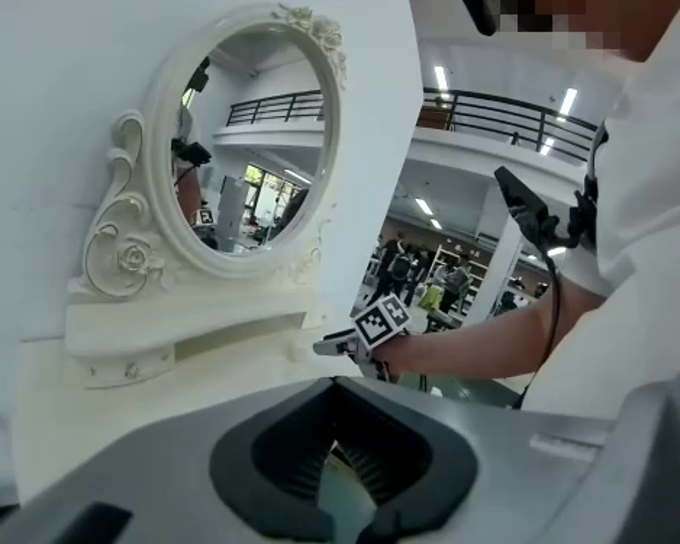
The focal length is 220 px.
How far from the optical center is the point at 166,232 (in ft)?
1.10

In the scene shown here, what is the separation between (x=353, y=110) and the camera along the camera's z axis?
62.7 cm

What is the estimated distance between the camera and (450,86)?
284.5cm

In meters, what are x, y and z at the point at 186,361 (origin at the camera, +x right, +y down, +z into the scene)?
(-0.311, 0.184, 0.367)

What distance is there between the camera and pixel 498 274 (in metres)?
2.42

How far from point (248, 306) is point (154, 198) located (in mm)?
323

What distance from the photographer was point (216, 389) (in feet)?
1.14

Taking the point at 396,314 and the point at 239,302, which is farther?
the point at 239,302

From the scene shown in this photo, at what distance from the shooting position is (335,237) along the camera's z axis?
2.774ft

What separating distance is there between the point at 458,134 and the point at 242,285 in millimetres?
3428

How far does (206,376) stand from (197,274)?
218mm

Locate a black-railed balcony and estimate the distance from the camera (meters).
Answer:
[495, 110], 2.509 meters

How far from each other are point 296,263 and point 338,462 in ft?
1.86

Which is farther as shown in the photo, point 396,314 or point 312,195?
point 312,195

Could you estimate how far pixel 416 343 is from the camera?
1.169 feet

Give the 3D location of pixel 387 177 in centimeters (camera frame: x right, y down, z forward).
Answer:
(25.4, -49.3, 109.2)

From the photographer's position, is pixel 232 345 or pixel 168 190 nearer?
pixel 168 190

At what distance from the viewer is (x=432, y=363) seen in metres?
0.33
